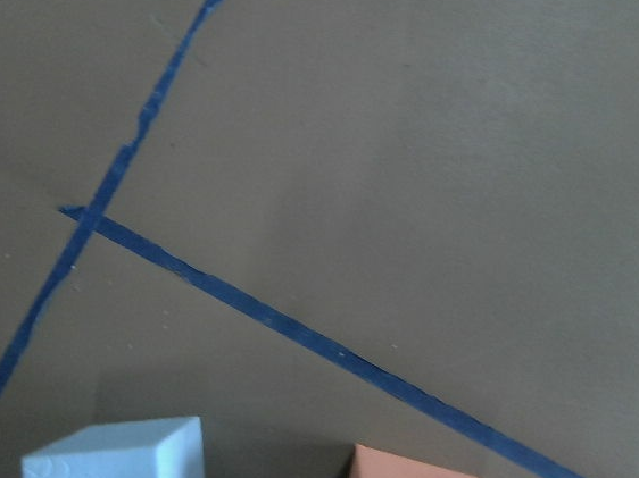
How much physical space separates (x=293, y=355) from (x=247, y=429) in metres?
0.045

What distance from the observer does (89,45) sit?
11.97 inches

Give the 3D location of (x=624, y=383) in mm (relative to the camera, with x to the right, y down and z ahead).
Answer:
(151, 71, 261)

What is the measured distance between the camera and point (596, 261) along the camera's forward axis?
0.270 m

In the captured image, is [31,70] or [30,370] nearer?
[30,370]

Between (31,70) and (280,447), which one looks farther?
(31,70)

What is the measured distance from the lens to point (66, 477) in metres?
0.206

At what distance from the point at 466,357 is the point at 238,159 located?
160mm

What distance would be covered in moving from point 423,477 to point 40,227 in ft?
0.786

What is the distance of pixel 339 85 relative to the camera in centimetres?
29.1

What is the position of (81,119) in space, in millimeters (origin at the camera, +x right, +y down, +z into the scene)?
(-136, -68, 298)

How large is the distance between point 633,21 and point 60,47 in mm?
320

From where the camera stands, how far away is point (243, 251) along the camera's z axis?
28.2 centimetres

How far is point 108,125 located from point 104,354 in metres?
0.128

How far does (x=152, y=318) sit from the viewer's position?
0.281 meters

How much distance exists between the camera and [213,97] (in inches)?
11.61

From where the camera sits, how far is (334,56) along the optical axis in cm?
29.3

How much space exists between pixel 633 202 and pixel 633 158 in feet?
0.077

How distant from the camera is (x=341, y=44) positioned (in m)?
0.294

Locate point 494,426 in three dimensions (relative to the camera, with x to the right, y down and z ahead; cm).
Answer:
(8.7, 9.3, 26.2)

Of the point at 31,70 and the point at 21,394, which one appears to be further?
the point at 31,70
